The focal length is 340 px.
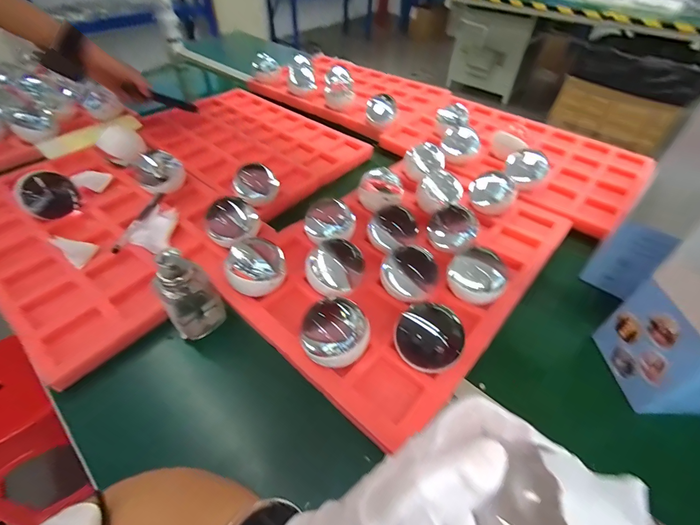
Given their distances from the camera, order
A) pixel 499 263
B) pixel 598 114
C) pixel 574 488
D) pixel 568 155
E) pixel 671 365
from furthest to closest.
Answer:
pixel 598 114
pixel 568 155
pixel 499 263
pixel 671 365
pixel 574 488

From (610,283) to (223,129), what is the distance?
2.736ft

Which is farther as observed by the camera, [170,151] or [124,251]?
[170,151]

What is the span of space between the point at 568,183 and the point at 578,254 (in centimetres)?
15.3

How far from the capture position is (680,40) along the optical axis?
1.892 m

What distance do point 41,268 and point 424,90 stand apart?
3.152 feet

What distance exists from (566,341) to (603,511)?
0.553 m

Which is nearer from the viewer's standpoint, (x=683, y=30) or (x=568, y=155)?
(x=568, y=155)

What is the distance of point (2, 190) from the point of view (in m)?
0.611

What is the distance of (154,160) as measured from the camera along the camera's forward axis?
0.560 meters

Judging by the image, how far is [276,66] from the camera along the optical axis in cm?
100.0

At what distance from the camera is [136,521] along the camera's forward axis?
0.233m

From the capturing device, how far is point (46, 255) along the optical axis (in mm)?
503

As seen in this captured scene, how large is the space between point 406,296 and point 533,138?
1.988 feet

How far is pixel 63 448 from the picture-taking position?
72.8 centimetres

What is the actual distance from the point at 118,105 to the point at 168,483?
2.940 ft

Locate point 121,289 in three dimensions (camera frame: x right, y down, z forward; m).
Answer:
(-0.309, 0.036, 0.458)

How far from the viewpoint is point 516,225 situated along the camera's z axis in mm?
582

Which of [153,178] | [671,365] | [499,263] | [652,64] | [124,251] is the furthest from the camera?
[652,64]

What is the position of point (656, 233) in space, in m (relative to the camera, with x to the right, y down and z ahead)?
(0.388, -0.037, 0.429)

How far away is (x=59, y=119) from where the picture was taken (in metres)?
0.764

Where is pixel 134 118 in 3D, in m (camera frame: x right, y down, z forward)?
(-0.501, -0.335, 0.787)

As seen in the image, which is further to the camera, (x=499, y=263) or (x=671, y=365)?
(x=499, y=263)
